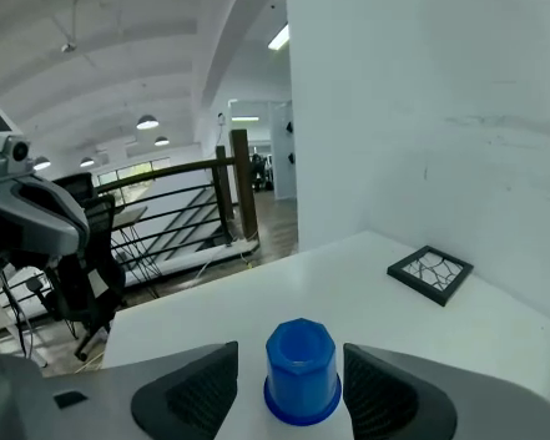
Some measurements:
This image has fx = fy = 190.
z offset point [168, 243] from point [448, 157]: 184.8 cm
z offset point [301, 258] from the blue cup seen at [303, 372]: 28.7 cm
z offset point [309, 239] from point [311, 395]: 70.5 cm
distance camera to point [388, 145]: 39.8 cm
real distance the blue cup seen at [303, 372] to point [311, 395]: 3.3 cm
